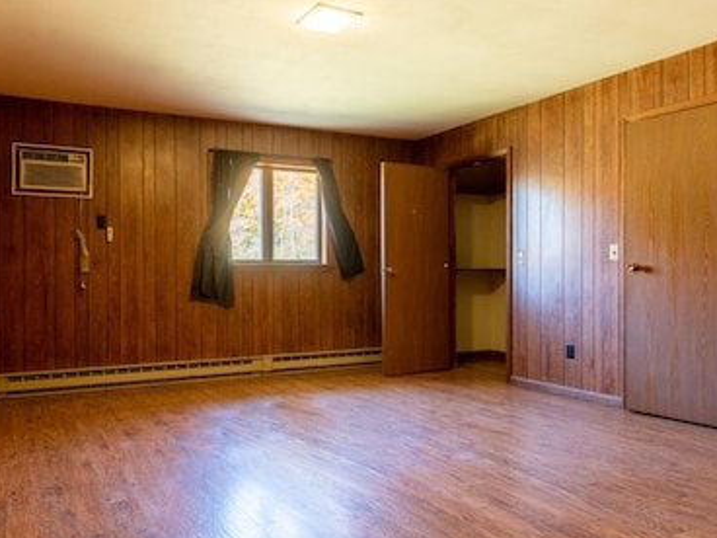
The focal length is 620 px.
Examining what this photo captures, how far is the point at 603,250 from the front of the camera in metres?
4.77

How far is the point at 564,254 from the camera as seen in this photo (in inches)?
201

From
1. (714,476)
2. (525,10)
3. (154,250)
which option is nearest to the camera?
(714,476)

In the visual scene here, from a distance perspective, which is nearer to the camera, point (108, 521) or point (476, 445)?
point (108, 521)

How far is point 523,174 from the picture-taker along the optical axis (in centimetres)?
547

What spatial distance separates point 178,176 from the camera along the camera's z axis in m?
5.53

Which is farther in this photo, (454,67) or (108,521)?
(454,67)

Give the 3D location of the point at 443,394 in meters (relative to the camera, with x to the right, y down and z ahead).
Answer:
(0.67, 1.01, 4.93)

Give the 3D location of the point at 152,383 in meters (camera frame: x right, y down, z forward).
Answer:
(-1.81, 1.00, 5.29)

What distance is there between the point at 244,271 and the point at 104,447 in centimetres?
271

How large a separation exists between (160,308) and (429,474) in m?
3.31

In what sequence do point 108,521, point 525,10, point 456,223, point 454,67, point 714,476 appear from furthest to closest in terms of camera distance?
point 456,223, point 454,67, point 525,10, point 714,476, point 108,521

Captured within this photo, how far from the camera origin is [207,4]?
3.35m

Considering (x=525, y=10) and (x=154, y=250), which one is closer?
(x=525, y=10)

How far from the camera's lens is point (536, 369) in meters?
5.30

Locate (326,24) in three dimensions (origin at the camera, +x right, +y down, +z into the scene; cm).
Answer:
(-19, -136, 363)

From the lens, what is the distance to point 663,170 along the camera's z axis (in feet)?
14.0

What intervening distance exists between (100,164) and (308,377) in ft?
8.57

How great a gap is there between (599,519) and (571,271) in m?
2.95

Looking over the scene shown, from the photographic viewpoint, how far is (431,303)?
20.4 feet

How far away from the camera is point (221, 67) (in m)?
4.33

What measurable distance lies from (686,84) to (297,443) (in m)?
3.32

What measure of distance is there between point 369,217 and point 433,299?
110cm
